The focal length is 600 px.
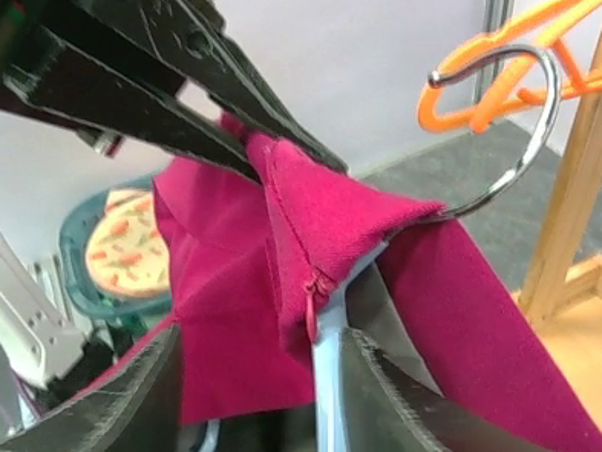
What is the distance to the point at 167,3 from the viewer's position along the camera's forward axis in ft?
0.621

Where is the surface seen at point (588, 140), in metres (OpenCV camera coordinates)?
(0.246, -0.073, 0.528)

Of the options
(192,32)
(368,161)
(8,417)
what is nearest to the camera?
(192,32)

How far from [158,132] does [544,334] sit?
629 mm

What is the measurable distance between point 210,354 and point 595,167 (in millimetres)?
465

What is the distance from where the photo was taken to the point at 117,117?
0.199m

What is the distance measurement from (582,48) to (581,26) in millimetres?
30

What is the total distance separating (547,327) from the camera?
2.365 feet

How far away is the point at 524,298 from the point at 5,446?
2.205 ft

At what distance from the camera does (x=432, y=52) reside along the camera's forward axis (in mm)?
983

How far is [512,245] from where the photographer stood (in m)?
0.831

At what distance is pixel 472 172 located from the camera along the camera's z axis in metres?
0.949

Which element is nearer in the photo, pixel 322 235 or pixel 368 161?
pixel 322 235

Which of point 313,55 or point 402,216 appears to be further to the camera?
point 313,55

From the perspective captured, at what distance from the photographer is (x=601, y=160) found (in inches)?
21.78

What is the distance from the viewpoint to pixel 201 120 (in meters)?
0.216

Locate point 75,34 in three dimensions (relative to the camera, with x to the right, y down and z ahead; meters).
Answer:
(-0.069, -0.059, 0.183)
